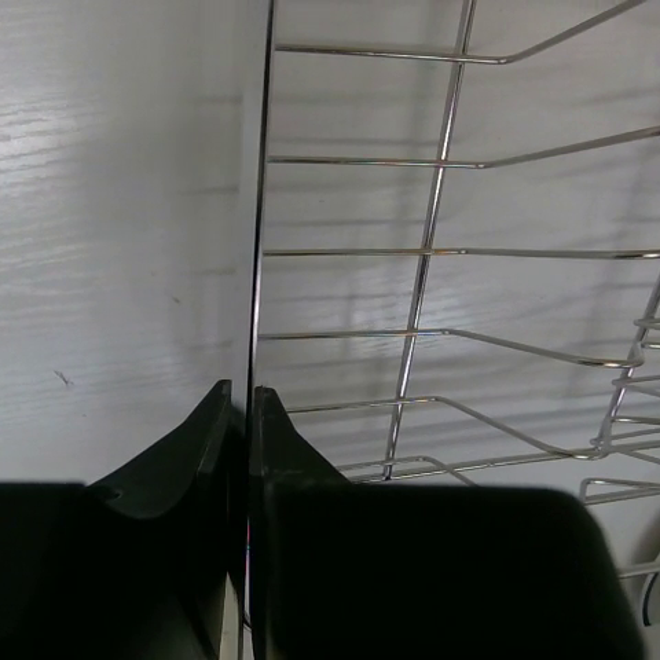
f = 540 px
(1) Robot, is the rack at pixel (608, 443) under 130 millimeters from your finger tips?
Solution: Nope.
